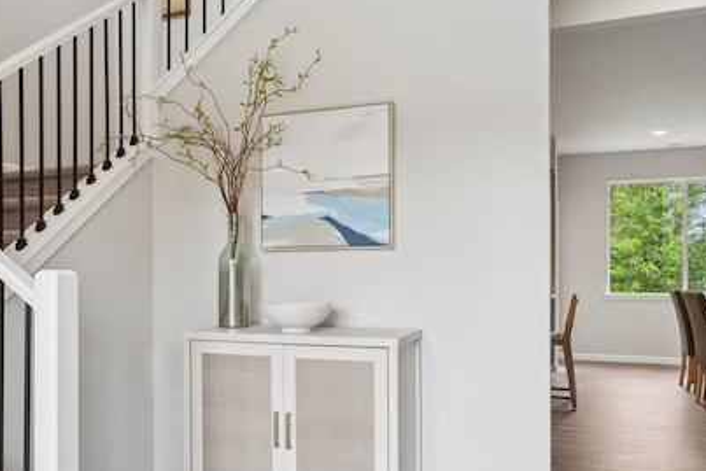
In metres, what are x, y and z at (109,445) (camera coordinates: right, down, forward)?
(-1.07, 0.92, 2.75)

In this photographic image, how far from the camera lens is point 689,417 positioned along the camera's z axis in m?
5.32

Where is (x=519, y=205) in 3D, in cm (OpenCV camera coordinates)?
(64, -11, 262)

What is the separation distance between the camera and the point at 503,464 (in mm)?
2579

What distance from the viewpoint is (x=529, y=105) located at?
2.63 metres

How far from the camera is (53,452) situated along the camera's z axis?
1598mm

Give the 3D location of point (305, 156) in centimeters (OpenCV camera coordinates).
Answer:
(-22, -35, 294)

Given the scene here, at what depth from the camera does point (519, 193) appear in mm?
2619

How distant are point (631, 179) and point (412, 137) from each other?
22.3ft

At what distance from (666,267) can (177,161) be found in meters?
7.29

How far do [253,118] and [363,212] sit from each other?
0.70m

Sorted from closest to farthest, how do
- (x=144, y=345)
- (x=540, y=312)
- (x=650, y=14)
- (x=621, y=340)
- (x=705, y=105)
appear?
1. (x=540, y=312)
2. (x=144, y=345)
3. (x=650, y=14)
4. (x=705, y=105)
5. (x=621, y=340)

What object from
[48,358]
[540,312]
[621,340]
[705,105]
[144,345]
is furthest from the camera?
[621,340]

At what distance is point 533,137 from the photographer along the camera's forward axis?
2614 mm

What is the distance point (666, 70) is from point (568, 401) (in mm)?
2801

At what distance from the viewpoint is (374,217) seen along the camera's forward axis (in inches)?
110

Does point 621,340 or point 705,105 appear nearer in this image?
point 705,105

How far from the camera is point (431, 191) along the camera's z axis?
2.75 m

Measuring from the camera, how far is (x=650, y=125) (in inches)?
289

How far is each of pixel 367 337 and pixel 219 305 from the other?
73cm

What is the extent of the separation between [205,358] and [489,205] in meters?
1.29

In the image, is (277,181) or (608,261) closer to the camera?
(277,181)

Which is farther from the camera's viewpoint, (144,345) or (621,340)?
(621,340)
